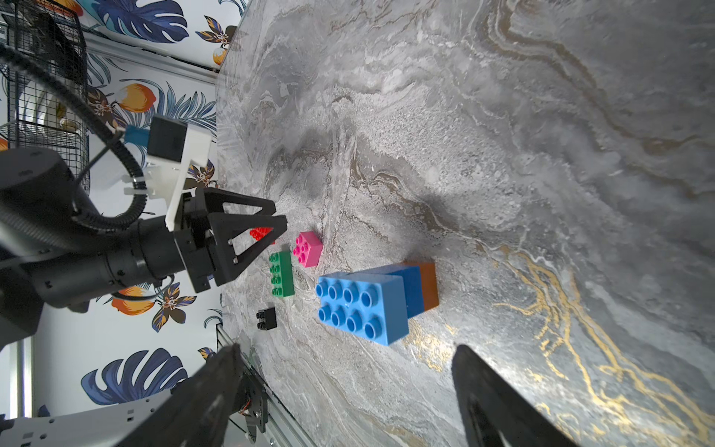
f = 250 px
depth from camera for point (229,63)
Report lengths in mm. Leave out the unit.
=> 632
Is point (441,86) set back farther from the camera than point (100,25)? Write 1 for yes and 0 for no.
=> 0
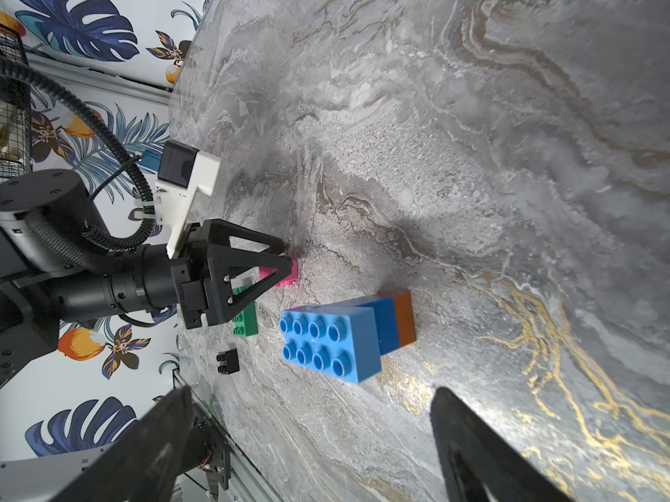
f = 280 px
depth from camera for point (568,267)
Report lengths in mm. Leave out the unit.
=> 144
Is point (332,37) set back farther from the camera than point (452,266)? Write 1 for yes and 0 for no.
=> 1
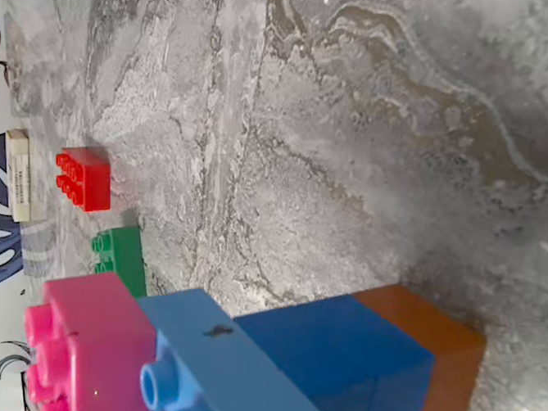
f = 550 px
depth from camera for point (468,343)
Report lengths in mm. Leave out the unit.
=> 142
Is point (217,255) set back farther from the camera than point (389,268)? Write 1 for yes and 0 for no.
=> 1
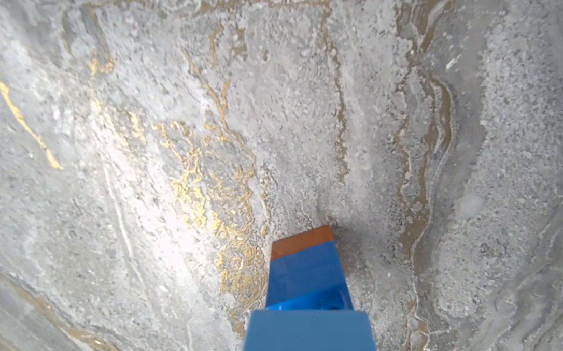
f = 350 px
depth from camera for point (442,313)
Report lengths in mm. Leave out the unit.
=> 189
